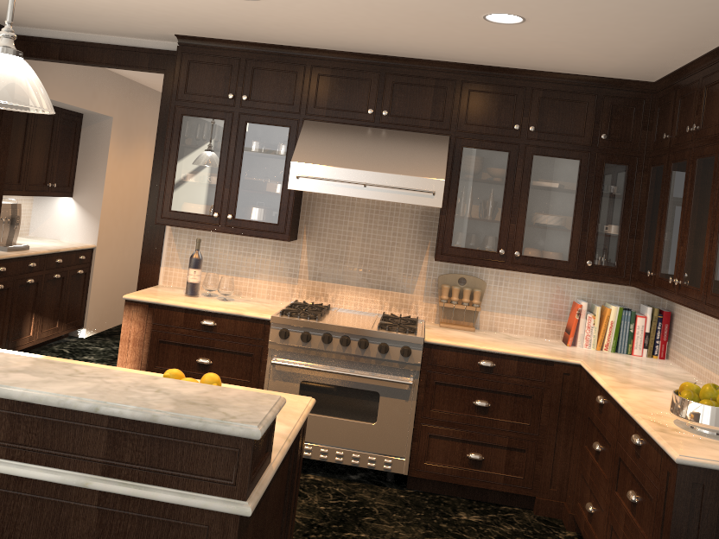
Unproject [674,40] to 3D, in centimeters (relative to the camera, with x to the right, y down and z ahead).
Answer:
(149, -108, 355)

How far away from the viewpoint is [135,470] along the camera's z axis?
1923mm

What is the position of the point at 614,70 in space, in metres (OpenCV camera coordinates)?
(1.49, -1.16, 4.39)

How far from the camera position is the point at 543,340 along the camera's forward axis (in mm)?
4993

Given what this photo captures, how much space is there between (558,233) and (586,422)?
114cm

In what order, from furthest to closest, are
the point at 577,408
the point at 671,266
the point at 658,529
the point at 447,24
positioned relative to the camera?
the point at 577,408
the point at 671,266
the point at 447,24
the point at 658,529

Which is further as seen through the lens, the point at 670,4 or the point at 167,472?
the point at 670,4

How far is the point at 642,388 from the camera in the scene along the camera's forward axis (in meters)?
3.89

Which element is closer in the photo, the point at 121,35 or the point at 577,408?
the point at 577,408

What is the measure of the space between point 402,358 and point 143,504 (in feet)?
8.90

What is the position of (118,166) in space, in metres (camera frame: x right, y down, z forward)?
(-2.44, -1.04, 7.59)

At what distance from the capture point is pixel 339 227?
5154 millimetres

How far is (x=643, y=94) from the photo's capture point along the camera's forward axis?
4.63 meters

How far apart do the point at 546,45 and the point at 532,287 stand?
1720 millimetres

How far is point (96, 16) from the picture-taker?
4.55 metres

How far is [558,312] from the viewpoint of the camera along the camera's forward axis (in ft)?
16.7

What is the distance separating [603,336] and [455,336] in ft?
3.11

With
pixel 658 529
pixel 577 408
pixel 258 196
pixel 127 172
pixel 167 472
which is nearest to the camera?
pixel 167 472

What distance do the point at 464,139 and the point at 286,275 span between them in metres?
1.51

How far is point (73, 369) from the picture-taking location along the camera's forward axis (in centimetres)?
216

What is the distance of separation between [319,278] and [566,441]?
1840 millimetres

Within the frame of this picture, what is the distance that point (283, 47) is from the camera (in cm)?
478
